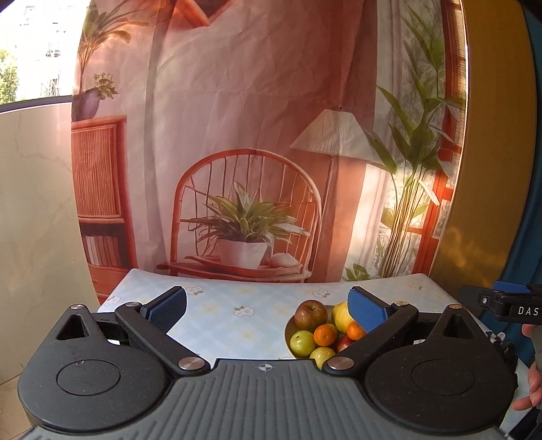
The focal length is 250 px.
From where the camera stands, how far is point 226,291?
0.577 meters

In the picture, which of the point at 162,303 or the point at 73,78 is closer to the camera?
the point at 162,303

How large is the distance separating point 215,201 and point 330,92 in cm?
40.8

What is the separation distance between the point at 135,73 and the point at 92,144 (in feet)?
0.724

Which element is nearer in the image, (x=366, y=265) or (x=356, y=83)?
(x=356, y=83)

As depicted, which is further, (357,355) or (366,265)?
(366,265)

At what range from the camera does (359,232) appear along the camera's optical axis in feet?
2.411

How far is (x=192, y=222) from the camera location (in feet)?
2.183

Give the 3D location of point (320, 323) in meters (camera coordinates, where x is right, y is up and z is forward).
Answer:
(0.100, -0.172, 0.435)

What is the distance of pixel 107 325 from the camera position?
0.275 feet

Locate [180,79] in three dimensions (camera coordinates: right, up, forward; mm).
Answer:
(-209, 364, 516)

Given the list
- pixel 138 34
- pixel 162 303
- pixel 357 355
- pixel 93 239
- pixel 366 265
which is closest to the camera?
pixel 357 355

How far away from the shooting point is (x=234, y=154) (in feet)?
1.984

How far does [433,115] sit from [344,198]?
1.348 feet

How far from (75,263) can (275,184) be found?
31.21 inches

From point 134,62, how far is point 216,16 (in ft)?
0.777

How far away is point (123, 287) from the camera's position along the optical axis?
0.535 meters

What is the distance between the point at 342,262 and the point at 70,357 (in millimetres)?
782

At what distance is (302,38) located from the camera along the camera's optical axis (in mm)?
500

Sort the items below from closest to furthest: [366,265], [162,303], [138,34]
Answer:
1. [162,303]
2. [138,34]
3. [366,265]

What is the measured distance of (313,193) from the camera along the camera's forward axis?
2.177 ft

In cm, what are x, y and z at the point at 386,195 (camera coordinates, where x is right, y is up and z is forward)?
(36.0, 9.9, 69.6)

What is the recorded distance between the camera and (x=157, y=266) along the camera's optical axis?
0.703 m
